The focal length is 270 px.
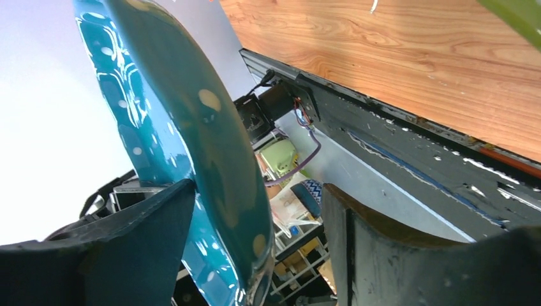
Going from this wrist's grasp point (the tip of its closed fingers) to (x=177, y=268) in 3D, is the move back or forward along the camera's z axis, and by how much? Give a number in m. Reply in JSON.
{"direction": "back", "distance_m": 0.030}

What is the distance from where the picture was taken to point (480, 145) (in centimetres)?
22.0

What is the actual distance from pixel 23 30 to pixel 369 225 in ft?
2.685

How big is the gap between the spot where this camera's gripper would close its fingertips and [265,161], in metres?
0.732

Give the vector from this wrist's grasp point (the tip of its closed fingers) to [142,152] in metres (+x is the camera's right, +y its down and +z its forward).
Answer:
(-0.105, -0.017, 0.093)

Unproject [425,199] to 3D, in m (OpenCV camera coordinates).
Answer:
(0.196, 0.060, 0.338)

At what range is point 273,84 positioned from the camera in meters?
0.609

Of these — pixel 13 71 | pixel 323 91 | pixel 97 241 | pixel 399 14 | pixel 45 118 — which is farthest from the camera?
pixel 45 118

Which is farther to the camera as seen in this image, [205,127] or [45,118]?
[45,118]

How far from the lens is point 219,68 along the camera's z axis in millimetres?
792

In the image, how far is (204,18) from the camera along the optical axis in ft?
2.345

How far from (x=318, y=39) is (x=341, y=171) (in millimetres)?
319

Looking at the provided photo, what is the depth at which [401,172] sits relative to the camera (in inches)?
13.87

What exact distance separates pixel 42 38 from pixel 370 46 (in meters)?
0.720

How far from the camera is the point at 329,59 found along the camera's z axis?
1.150ft

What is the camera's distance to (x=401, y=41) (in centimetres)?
22.1

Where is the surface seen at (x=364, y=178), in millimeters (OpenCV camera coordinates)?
(173, 49, 489)

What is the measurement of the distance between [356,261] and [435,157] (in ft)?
0.772

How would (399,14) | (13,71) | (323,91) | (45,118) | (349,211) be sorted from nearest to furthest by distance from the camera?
1. (349,211)
2. (399,14)
3. (323,91)
4. (13,71)
5. (45,118)

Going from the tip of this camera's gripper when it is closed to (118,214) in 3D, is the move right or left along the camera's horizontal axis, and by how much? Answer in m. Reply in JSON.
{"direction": "left", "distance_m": 0.044}

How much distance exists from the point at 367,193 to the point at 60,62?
2.475 feet

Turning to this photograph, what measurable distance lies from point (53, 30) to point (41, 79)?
0.396ft

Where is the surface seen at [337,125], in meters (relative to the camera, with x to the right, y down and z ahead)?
(0.116, -0.043, 0.453)

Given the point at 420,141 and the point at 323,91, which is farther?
the point at 323,91

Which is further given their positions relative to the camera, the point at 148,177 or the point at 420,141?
the point at 420,141

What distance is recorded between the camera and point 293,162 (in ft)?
2.952

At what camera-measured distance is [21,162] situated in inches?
28.03
